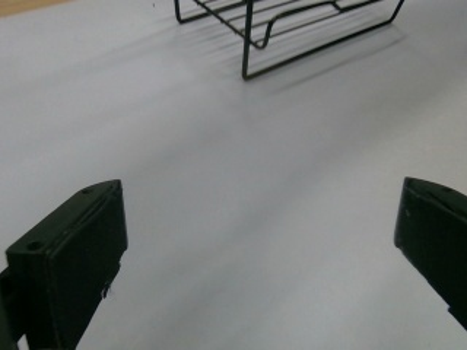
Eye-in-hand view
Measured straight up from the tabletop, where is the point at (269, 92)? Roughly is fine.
0.00m
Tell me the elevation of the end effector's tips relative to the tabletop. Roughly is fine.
0.06m
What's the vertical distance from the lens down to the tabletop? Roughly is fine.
0.16m
